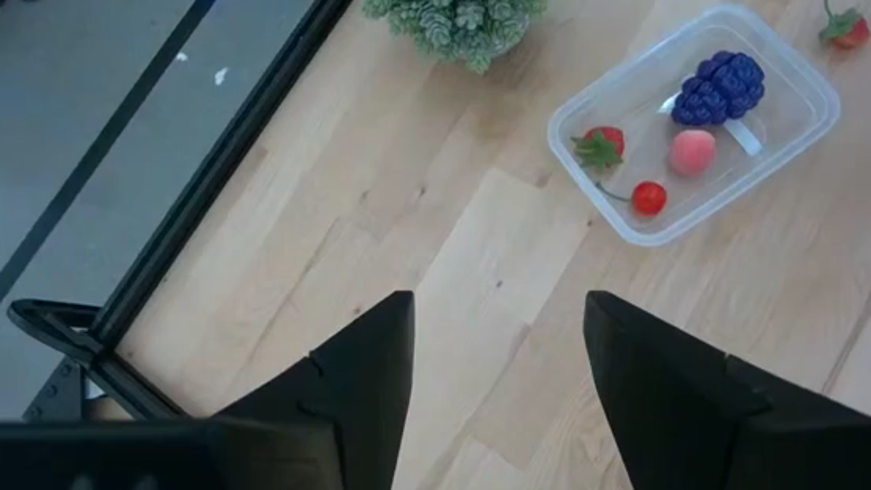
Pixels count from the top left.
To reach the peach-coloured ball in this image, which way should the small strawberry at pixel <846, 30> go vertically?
Down.
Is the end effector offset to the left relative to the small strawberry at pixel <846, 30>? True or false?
True.
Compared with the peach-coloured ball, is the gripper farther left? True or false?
True.
